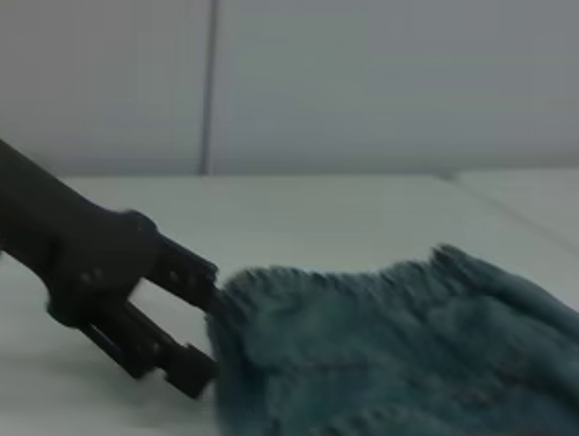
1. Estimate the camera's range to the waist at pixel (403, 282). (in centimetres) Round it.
Approximately 62 cm.
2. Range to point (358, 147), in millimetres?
Roughly 988 mm from the viewpoint.
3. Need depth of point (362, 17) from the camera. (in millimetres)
947 mm from the camera.
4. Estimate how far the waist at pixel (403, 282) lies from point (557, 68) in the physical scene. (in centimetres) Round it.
Straight line: 46 cm.
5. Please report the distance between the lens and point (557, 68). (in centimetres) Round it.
About 103 cm from the camera.
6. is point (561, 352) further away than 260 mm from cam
yes
